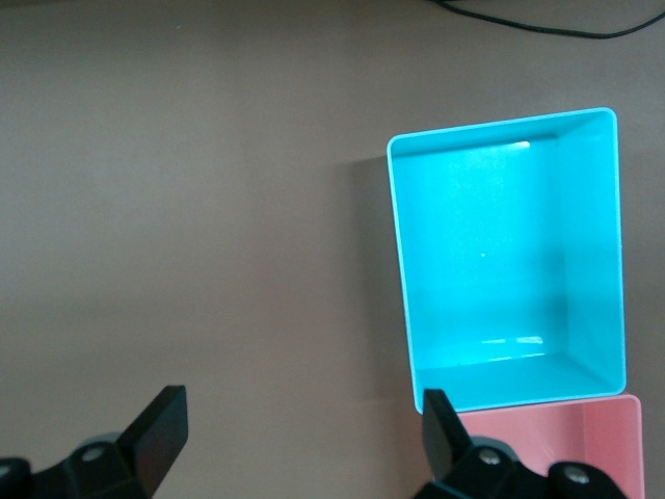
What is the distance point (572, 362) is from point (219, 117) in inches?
22.32

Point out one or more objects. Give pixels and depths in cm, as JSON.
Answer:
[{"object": "blue bin", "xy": [509, 261], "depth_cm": 53.8}]

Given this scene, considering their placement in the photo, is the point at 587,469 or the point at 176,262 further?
the point at 176,262

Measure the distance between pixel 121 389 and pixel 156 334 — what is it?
0.102 metres

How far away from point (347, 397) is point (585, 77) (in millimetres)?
527

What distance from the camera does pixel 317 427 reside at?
22.74 inches

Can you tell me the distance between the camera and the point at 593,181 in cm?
46.1

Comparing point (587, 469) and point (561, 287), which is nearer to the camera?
point (587, 469)

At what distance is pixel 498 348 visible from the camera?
1.821 ft

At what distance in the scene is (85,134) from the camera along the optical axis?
1.746 feet

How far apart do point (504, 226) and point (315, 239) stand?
252mm

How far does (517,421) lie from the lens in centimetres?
57.0

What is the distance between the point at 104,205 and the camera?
0.544 meters

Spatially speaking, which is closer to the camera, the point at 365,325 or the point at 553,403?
the point at 553,403

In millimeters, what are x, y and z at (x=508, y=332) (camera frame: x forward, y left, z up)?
(552, -239, -111)

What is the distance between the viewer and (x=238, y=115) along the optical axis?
1.717 ft

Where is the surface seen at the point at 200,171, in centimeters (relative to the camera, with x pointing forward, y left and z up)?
(53.4, 18.0, 10.7)

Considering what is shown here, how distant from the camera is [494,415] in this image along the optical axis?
0.570m
